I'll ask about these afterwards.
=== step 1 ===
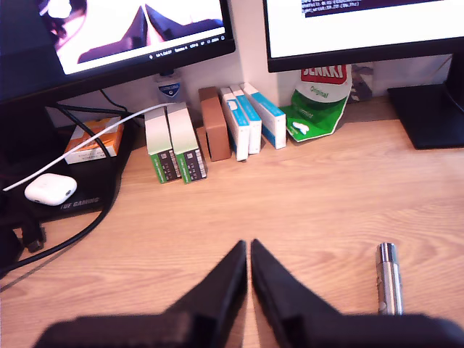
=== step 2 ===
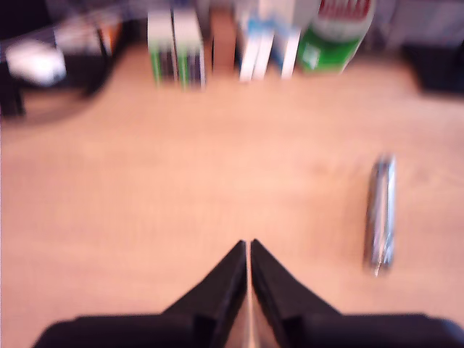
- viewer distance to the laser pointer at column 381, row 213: 250 mm
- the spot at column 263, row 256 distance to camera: 113 mm
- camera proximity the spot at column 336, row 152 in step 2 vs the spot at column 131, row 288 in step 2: the spot at column 131, row 288 in step 2
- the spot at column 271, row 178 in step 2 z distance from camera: 284 mm
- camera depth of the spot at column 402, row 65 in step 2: 472 mm
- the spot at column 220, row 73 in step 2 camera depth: 437 mm
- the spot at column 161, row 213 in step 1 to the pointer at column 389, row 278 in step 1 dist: 257 mm
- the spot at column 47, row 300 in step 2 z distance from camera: 196 mm
